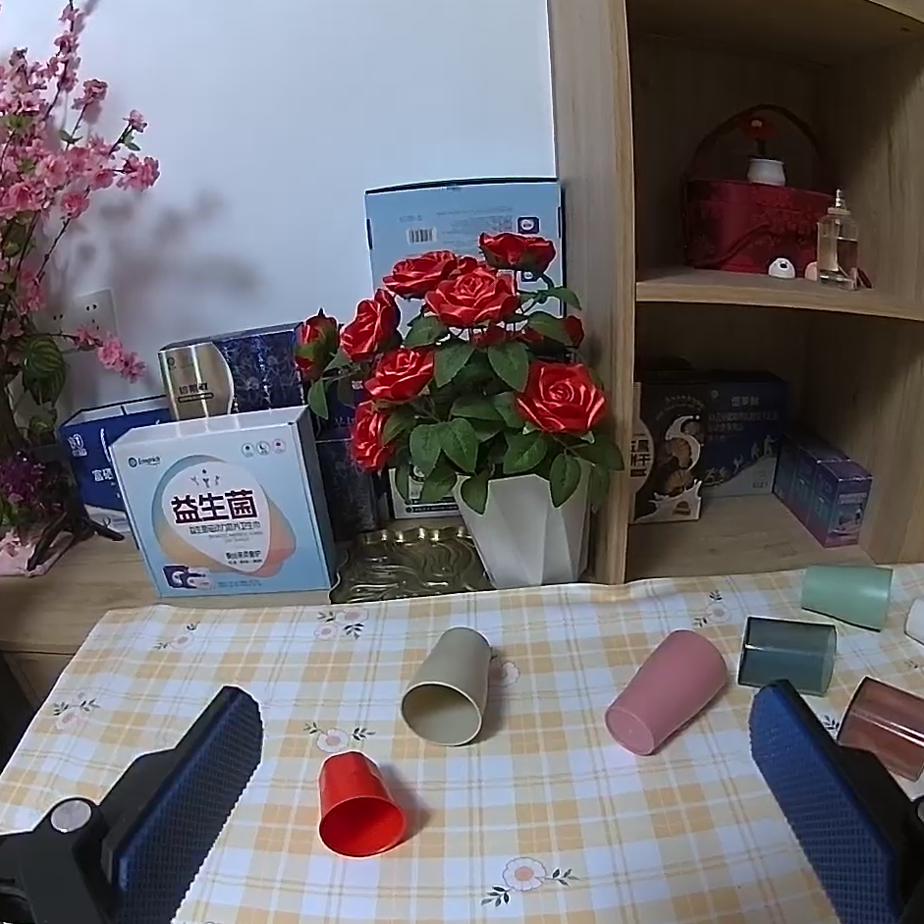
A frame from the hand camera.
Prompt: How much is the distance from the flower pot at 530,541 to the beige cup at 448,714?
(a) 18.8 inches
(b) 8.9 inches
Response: b

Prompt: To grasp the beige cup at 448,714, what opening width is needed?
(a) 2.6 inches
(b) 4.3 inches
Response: a

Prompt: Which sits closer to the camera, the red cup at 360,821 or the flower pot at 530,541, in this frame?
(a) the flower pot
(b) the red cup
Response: b

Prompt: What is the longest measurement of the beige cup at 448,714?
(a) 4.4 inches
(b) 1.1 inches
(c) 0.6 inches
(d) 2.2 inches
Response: a

